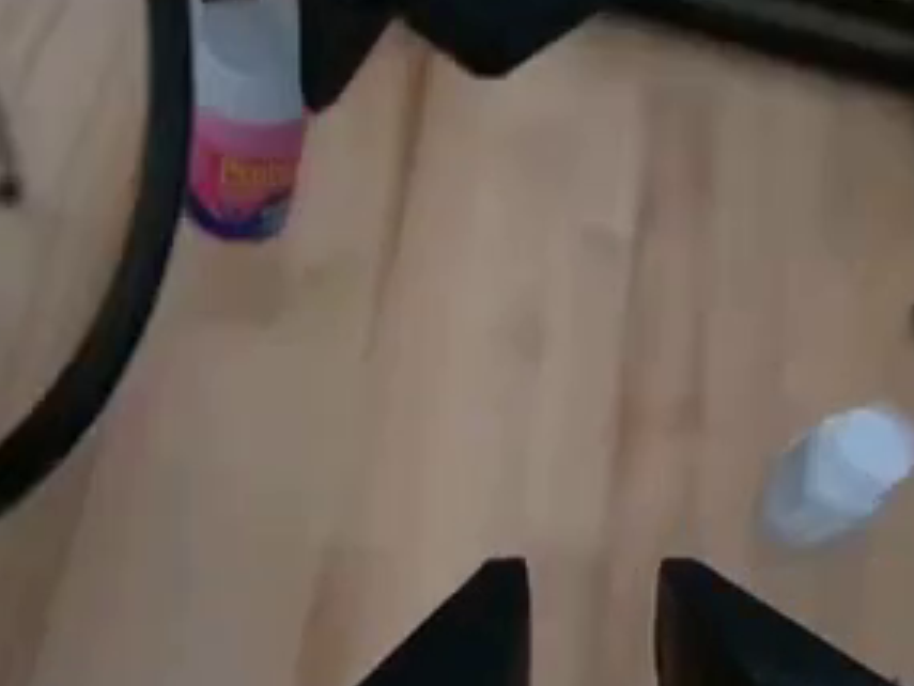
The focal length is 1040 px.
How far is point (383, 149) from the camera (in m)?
0.59
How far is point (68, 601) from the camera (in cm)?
45.7
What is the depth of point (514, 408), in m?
0.54
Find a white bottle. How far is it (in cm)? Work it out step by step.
Position in the image: (845, 463)
Endpoints: (806, 434), (867, 516)
Size in the image = sqrt((867 - 806)^2 + (516 - 434)^2) = 102 px
Real size ≈ 4.8 cm
Depth = focal length * real size / size in the image = 1040 * 4.8 / 102 = 48.9 cm
